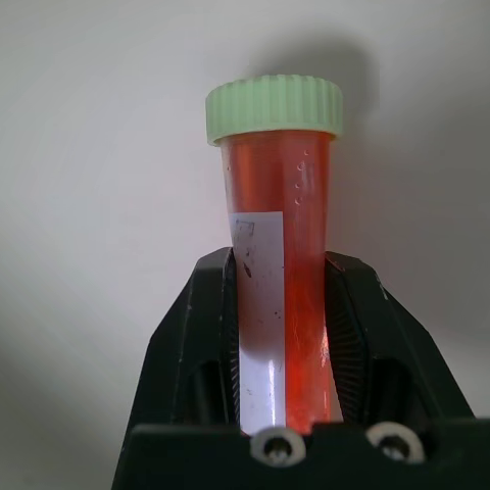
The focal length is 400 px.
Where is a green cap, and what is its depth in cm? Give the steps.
Pixel: (271, 102)
Opposite edges: (206, 113), (341, 103)
Size in pixels = sqrt((341 - 206)^2 + (113 - 103)^2) = 135 px
True size: about 2.9 cm
Distance = focal length * true size / size in pixels = 400 * 2.9 / 135 = 8.6 cm
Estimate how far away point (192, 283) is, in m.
0.079
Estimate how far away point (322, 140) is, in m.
0.086
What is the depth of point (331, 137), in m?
0.089
